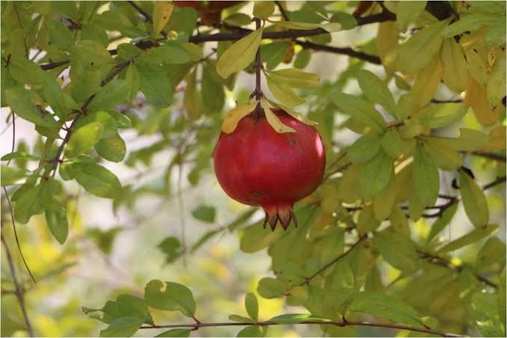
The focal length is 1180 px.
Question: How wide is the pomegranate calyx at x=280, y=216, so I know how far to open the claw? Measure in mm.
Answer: 22mm.

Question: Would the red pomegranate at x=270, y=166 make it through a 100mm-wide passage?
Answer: Yes.

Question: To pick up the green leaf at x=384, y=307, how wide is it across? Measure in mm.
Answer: 17mm.

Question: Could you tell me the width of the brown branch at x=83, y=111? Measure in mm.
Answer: 4mm.

